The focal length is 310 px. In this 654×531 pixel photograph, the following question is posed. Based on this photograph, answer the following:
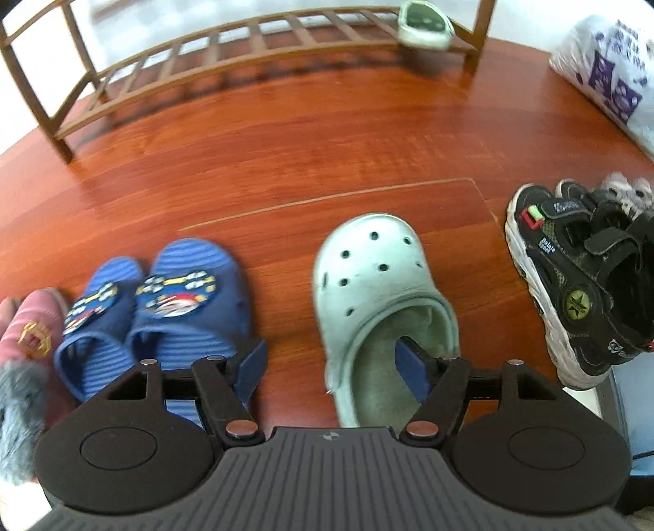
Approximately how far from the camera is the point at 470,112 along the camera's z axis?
1.133ft

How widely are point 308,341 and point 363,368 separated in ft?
0.20

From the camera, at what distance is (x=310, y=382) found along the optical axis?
19.8cm

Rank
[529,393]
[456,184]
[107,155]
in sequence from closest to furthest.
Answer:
[529,393]
[456,184]
[107,155]

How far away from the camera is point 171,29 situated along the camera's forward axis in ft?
1.30

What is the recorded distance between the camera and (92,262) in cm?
24.0

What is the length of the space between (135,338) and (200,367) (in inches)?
4.11

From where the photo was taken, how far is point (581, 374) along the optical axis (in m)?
0.17

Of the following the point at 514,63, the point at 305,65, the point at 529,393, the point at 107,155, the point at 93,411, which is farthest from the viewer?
the point at 514,63

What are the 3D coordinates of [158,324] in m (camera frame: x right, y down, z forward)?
(-0.098, 0.031, 0.150)

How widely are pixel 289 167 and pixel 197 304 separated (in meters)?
0.17

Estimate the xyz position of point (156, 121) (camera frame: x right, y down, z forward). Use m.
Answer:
(-0.247, -0.206, 0.340)

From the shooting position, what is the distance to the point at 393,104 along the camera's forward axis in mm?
342

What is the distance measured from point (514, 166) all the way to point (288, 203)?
0.854ft

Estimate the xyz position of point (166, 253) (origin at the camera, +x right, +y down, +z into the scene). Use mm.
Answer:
(-133, -13, 219)

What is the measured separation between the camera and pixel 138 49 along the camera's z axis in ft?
1.32

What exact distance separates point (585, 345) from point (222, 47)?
0.69 m

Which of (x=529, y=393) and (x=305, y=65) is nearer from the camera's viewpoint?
(x=529, y=393)

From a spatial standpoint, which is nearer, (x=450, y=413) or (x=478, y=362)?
(x=450, y=413)

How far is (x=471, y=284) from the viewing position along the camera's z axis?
0.762ft

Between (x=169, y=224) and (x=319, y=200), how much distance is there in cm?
14.3

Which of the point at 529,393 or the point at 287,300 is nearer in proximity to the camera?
the point at 529,393

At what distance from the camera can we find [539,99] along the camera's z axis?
390mm
